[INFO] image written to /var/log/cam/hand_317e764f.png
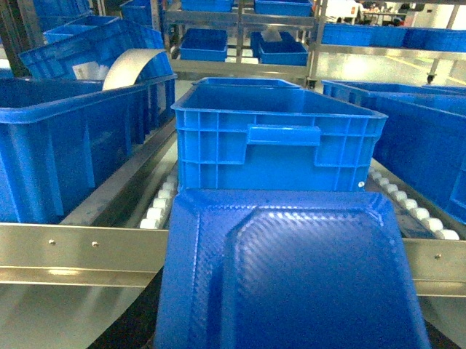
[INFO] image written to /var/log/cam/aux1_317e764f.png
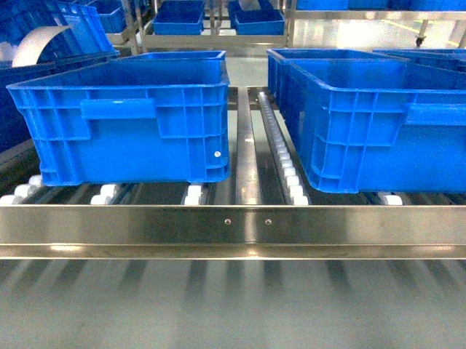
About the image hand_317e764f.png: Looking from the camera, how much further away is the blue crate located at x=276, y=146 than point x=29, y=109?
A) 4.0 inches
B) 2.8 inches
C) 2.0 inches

A) 4.0 inches

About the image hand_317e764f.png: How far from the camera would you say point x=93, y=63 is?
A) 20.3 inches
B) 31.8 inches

B) 31.8 inches

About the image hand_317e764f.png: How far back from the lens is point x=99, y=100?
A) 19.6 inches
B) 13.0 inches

A) 19.6 inches

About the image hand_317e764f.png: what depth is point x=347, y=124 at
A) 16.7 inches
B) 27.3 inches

A) 16.7 inches

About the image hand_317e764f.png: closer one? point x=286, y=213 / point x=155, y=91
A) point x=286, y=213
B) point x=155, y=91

A) point x=286, y=213

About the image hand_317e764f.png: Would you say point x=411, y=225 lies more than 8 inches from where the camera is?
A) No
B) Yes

B) Yes

